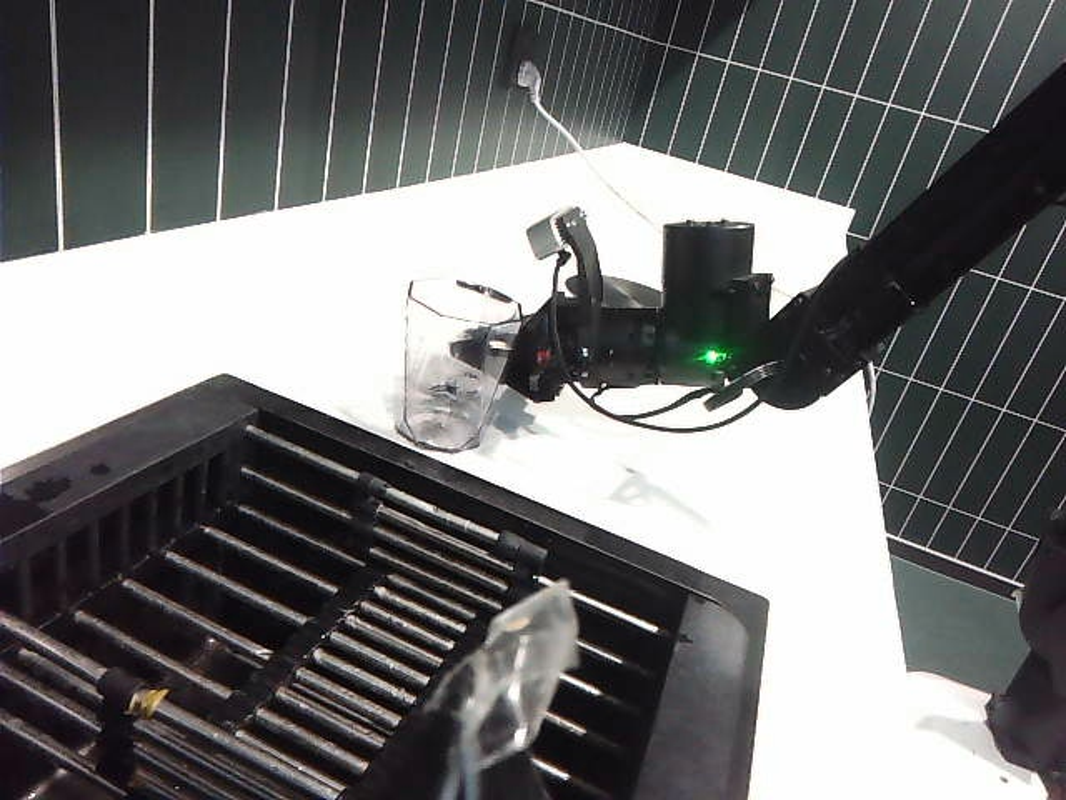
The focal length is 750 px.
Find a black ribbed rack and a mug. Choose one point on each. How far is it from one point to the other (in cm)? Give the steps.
Black ribbed rack: pixel (285, 584), depth ≈ 47.3 cm
Mug: pixel (453, 365), depth ≈ 48.6 cm
Offset in the image plane ≈ 17.1 cm
Depth offset = 48.6 − 47.3 = 1.3 cm
Straight-line distance = √(offset in the image plane² + depth offset²) = √(17.1² + 1.3²) = 17.1 cm
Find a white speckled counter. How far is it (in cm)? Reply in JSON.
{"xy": [235, 319], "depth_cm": 63.0}
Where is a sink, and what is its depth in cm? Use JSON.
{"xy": [717, 669], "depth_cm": 38.7}
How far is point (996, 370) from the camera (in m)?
1.751
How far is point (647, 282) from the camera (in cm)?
100.7
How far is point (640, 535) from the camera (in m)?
0.493
